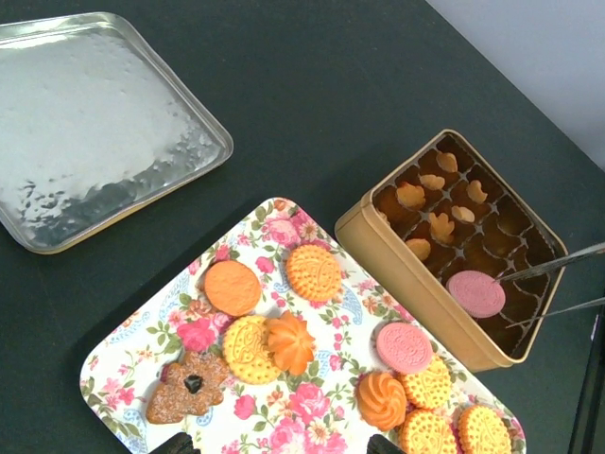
- the spot at (77, 30) camera distance: 0.35 m
- the pink cookie at (475, 293) distance from lens: 0.36 m
- depth of the spot at (603, 212): 0.63 m
- nearer of the spot at (214, 330) and the cookie tin at (405, 275): The spot at (214, 330)
- depth of the spot at (475, 427): 0.33 m
- viewer distance to the spot at (129, 25): 0.37 m
- direct distance the pink cookie at (475, 293)–the cookie tin at (405, 275): 0.07 m
- closest between the spot at (52, 69) and the spot at (166, 24): The spot at (52, 69)
